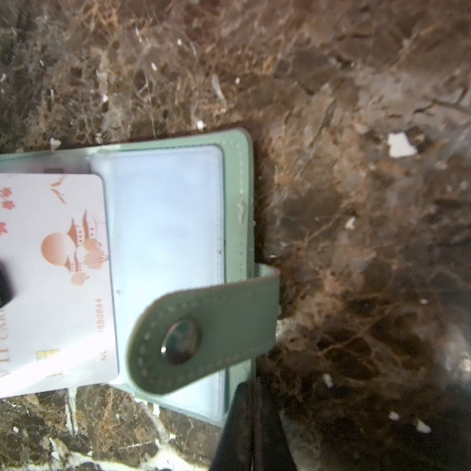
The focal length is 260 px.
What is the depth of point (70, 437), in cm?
15.1
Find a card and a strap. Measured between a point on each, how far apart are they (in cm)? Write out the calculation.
Card: pixel (26, 223), depth ≈ 10.6 cm
Strap: pixel (233, 311), depth ≈ 6.9 cm
Difference in the image plane ≈ 8.9 cm
Depth difference = 10.6 − 6.9 = 3.7 cm
Total distance = √(difference in the image plane² + depth difference²) = √(8.9² + 3.7²) = 9.6 cm
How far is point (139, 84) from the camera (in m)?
0.106
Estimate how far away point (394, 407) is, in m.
0.083
